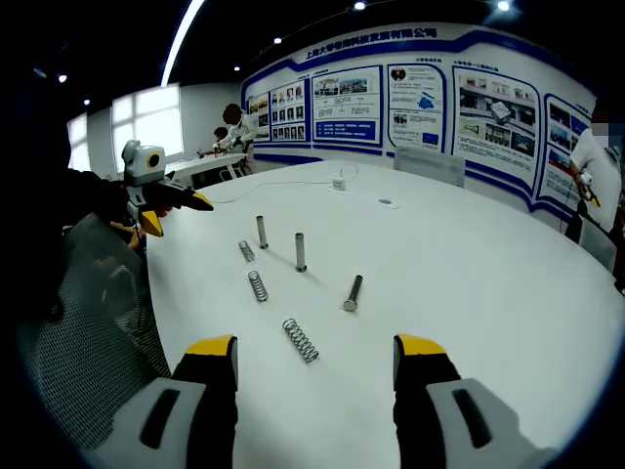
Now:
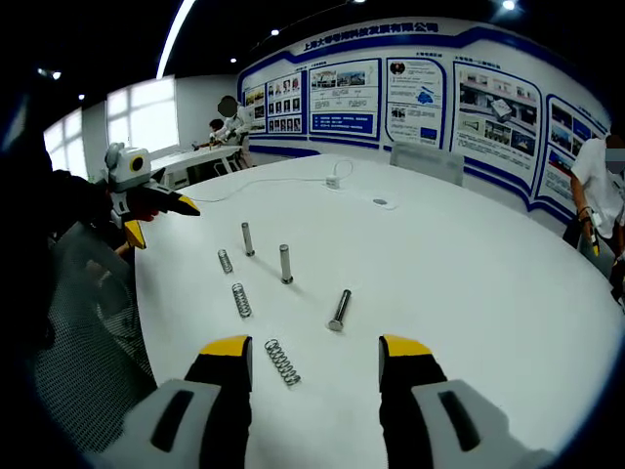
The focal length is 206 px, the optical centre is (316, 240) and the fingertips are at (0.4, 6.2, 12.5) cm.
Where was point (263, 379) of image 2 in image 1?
[277, 359]
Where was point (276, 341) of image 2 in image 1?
[294, 320]
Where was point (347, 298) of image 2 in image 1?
[359, 282]
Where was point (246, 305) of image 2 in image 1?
[263, 291]
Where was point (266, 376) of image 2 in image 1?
[281, 356]
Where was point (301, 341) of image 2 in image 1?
[317, 321]
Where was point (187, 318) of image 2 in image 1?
[203, 304]
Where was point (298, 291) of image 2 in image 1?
[312, 278]
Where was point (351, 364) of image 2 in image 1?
[366, 342]
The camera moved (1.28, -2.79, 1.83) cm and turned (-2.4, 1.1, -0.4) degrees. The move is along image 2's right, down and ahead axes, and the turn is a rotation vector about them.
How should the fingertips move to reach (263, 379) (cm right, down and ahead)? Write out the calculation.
Same point in image 1: (277, 359)
Lens distortion: too large to triangulate
Depth ≈ 16.5 cm
Right of the camera ≈ -5.2 cm
Down from the camera ≈ 13.7 cm
Offset = (right, down, depth) - fingertips = (-5.2, 13.7, 16.5) - (0.4, 6.2, 12.5) = (-5.6, 7.5, 4.0) cm
If I closed now, would that point be between the fingertips? no
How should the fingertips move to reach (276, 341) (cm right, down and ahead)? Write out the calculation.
Same point in image 1: (294, 320)
Lens distortion: too large to triangulate
Depth ≈ 19.9 cm
Right of the camera ≈ -4.2 cm
Down from the camera ≈ 10.8 cm
Offset = (right, down, depth) - fingertips = (-4.2, 10.8, 19.9) - (0.4, 6.2, 12.5) = (-4.6, 4.6, 7.4) cm
If I closed now, would that point be between the fingertips? no
